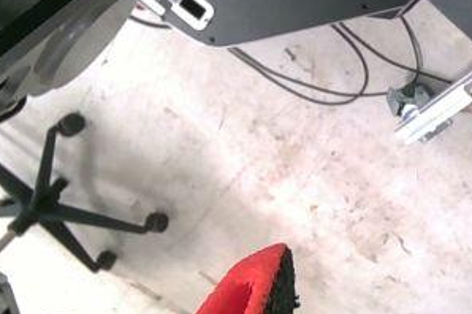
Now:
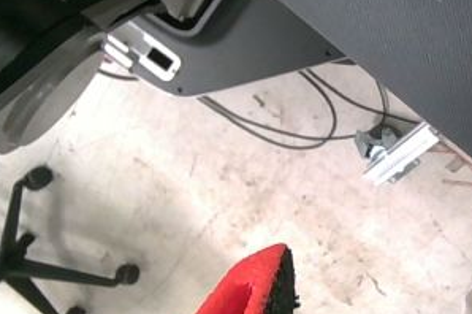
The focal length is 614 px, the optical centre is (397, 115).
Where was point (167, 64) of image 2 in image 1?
[199, 12]
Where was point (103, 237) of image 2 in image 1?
[134, 185]
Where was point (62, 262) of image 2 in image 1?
[94, 208]
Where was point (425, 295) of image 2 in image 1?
[450, 256]
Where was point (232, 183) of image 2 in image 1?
[261, 136]
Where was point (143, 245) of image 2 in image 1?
[172, 194]
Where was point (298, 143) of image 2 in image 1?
[329, 99]
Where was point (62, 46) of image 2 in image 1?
out of view
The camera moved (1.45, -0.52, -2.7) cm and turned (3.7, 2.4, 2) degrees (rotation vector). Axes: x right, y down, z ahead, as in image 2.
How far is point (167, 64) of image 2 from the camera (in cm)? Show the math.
Match in image 1: (199, 12)
Lens distortion: small
Corrected for the turn = (199, 12) rotated by (-3.7, -2.4, -2) degrees = (169, 59)
Disparity in y = 59 - 64 = -5 px, too small to triangulate
Depth: about 99.2 cm
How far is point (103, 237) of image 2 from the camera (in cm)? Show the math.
Match in image 1: (134, 185)
Lens distortion: small
Corrected for the turn = (134, 185) rotated by (-3.7, -2.4, -2) degrees = (104, 237)
Disparity in x = 104 - 103 = 1 px, too small to triangulate
Depth: about 200.5 cm
